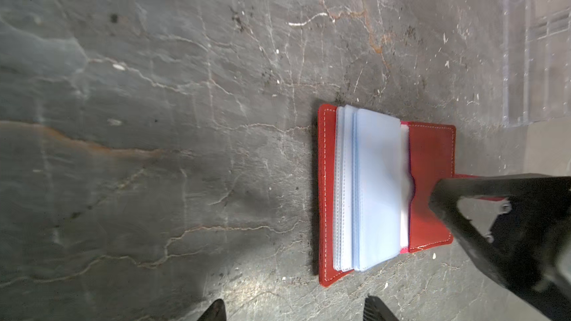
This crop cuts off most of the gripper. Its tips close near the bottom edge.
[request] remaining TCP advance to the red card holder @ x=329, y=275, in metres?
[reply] Looks like 0.041 metres.
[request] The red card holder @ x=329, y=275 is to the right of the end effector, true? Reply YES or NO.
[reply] YES
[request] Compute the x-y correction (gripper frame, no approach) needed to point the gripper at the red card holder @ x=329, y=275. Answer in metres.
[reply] Move 0.022 metres to the right and 0.021 metres down.
